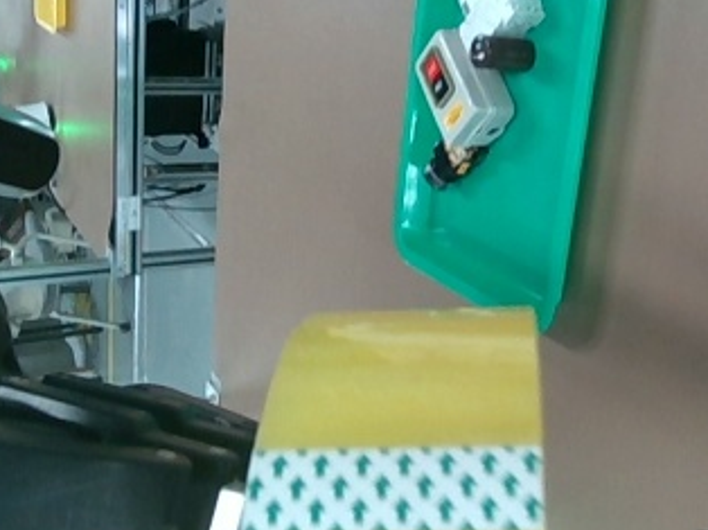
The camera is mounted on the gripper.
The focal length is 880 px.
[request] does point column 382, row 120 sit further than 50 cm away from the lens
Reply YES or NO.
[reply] YES.
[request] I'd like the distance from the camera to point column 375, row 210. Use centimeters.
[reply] About 102.9 cm.
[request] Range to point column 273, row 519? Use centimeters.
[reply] About 14.2 cm.
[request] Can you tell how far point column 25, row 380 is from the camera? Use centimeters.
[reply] About 22.1 cm.
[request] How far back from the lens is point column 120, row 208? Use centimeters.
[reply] About 207.3 cm.
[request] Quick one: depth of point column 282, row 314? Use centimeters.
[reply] About 128.9 cm.
